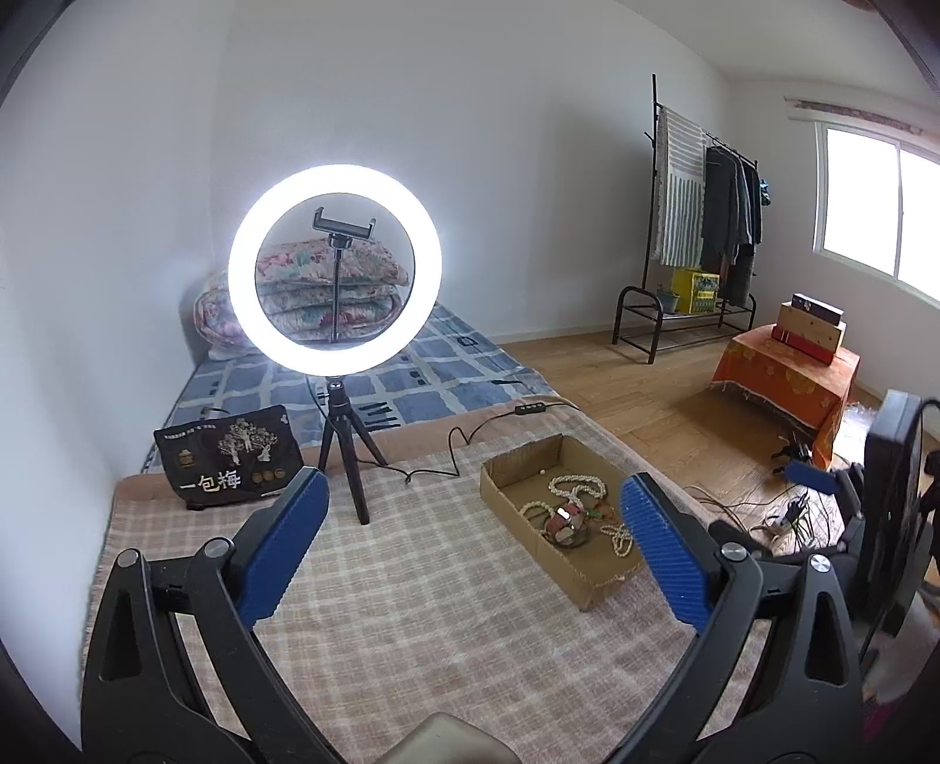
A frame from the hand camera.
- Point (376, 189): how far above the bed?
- 43.3 cm.
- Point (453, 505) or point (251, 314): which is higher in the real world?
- Point (251, 314).
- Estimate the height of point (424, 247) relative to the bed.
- 36.2 cm.
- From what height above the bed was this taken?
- 39.5 cm.
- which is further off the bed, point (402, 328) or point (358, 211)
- Point (358, 211).
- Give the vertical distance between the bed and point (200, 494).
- 4.1 cm.
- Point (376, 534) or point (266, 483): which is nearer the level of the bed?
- Point (376, 534).
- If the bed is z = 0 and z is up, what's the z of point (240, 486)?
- 4.0 cm.
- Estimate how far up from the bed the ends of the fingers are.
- 31.0 cm.
